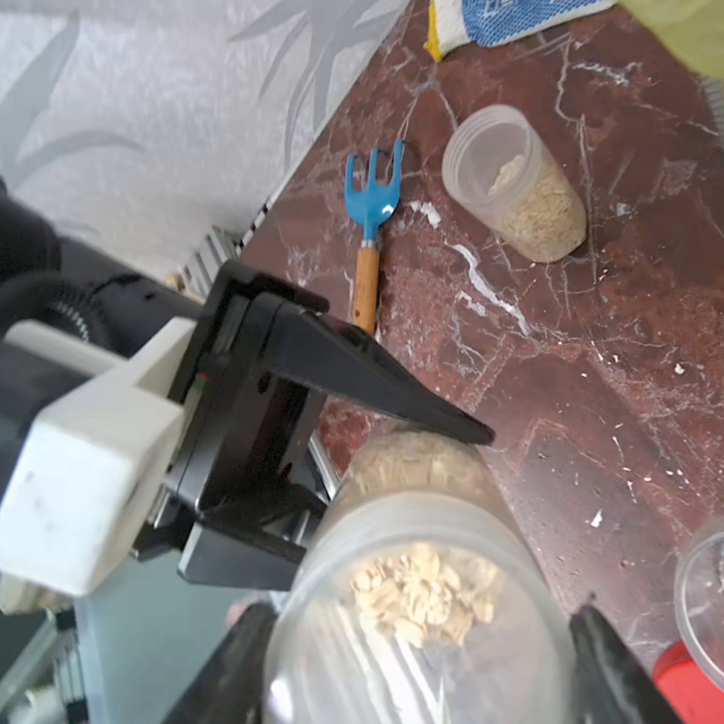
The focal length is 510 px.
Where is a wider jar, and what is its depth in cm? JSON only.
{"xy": [505, 181], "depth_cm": 34.3}
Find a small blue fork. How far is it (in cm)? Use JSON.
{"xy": [374, 203], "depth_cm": 53.0}
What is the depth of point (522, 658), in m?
0.082
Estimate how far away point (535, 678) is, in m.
0.082
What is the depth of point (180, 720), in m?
0.066
